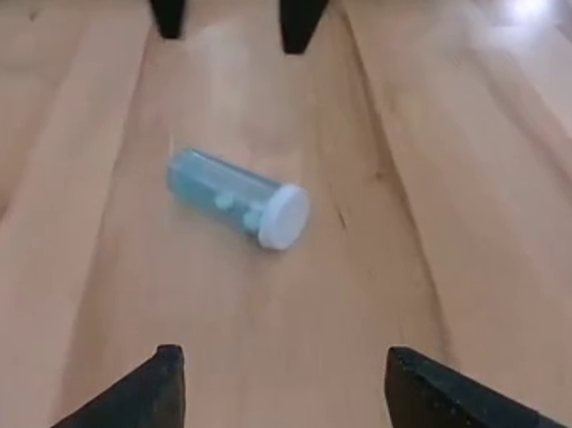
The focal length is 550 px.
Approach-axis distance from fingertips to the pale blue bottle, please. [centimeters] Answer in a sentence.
For the fingertips to be even with the pale blue bottle, the arm must advance 11 centimeters.
